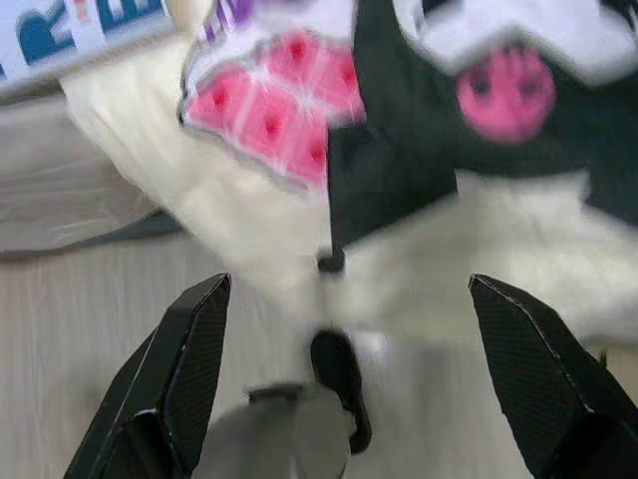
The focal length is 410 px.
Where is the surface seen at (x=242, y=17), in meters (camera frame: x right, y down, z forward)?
(-0.041, -0.116, 0.216)

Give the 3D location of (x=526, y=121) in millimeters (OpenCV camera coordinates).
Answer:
(99, -54, 194)

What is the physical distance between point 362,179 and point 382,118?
33 millimetres

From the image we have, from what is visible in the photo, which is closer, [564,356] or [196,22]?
[564,356]

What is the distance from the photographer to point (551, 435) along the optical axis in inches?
2.88

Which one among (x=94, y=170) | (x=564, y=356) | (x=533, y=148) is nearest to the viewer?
(x=564, y=356)

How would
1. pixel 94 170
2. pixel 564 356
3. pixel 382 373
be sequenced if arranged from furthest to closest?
pixel 382 373, pixel 94 170, pixel 564 356

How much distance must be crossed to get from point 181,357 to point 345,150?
0.164 meters

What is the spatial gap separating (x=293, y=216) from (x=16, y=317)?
0.727m

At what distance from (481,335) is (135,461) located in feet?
0.279

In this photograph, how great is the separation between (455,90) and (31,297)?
80.2 centimetres

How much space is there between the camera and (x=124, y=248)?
2.304 ft

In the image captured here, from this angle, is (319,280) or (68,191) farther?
(68,191)

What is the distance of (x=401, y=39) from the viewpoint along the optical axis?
0.200 m

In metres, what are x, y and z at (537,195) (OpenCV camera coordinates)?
(0.109, -0.020, 0.202)

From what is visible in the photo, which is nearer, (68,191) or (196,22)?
(196,22)

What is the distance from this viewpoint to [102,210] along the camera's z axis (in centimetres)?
39.1

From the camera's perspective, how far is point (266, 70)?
0.715 feet

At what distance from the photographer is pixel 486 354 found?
10.4cm

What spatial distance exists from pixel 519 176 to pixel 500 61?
5.6cm

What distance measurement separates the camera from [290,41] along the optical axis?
8.38 inches

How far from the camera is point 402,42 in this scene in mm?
200

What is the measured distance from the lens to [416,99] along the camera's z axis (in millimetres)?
203
